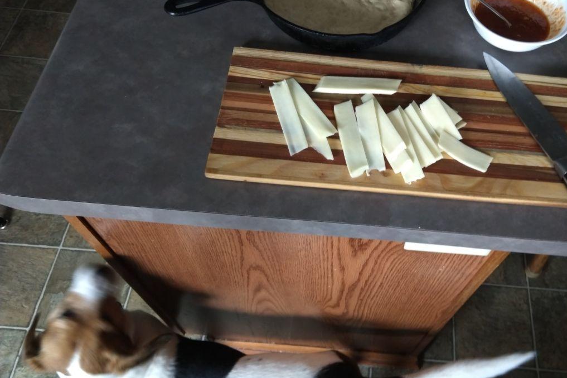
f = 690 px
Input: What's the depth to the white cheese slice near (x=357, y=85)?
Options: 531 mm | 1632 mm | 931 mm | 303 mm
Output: 931 mm
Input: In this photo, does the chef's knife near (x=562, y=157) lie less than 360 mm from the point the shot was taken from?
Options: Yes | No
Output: No
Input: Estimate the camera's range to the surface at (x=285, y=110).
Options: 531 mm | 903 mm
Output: 903 mm
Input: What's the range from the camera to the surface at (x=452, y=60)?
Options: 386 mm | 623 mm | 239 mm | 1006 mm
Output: 1006 mm
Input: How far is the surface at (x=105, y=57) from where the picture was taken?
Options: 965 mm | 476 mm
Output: 965 mm
